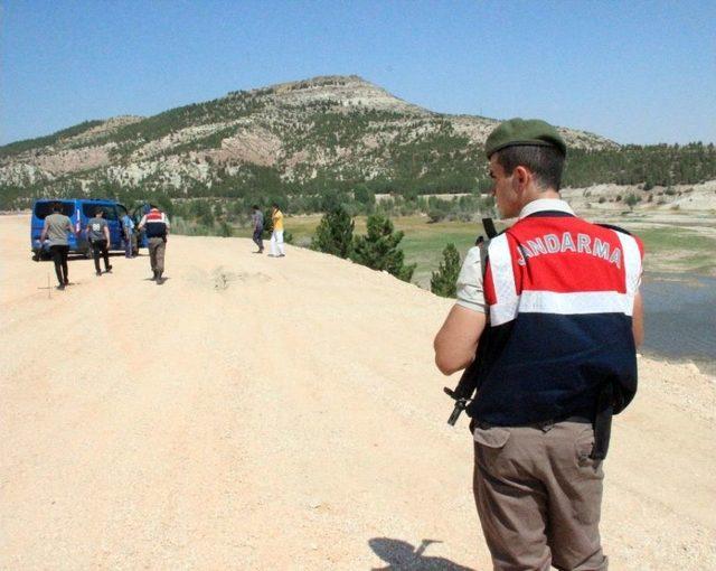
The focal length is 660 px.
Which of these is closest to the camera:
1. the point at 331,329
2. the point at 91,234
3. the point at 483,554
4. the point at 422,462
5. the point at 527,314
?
the point at 527,314

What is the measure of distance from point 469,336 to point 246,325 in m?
8.42

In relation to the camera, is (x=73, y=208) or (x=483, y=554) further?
(x=73, y=208)

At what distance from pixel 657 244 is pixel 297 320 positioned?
2935 centimetres

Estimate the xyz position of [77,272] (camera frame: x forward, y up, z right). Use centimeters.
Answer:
(1733, 34, -735)

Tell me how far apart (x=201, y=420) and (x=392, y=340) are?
4.41m

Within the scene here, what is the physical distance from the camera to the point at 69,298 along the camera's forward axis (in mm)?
13047

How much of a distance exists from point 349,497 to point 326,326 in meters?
6.04

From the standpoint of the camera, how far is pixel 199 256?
2088 cm

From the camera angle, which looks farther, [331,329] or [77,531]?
[331,329]

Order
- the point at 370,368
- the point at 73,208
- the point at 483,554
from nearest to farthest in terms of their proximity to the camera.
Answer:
the point at 483,554, the point at 370,368, the point at 73,208

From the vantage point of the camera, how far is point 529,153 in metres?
2.39

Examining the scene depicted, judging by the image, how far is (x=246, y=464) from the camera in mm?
5336

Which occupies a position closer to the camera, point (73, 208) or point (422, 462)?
point (422, 462)

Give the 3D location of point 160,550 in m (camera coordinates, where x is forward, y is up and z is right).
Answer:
(4.11, -1.64, -1.23)

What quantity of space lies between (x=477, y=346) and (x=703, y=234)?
132 ft

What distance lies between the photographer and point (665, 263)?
30703mm

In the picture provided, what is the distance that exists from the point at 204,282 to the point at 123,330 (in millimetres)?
4926

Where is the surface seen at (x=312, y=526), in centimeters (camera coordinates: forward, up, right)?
(438, -160, -30)

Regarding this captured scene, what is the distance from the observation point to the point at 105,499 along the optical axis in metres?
4.74

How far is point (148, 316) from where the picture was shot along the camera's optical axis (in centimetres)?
1104

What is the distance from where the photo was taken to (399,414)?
677cm

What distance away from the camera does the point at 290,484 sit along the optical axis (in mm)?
4992
